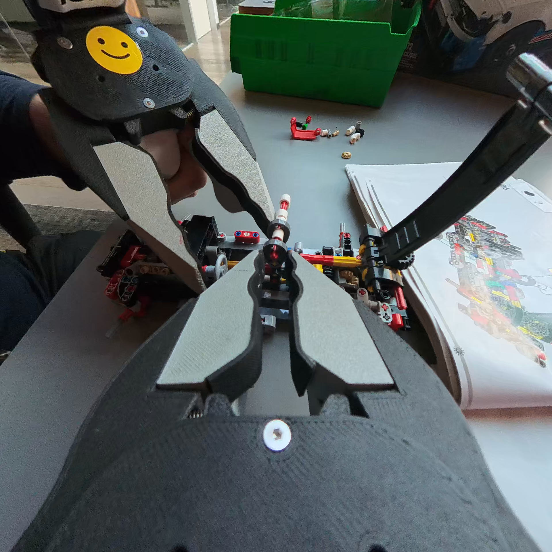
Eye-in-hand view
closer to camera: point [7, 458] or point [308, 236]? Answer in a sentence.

The nearer one is point [7, 458].

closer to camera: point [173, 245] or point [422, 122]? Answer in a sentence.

The nearer one is point [173, 245].

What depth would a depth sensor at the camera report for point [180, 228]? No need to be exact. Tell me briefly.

Around 0.14 meters.

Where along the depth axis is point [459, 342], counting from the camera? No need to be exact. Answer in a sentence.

It's about 0.15 meters away.

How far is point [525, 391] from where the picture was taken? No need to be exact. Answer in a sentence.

Point [525, 391] sits about 0.13 meters away.

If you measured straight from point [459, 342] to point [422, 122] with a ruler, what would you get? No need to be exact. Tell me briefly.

Roughly 0.39 meters.

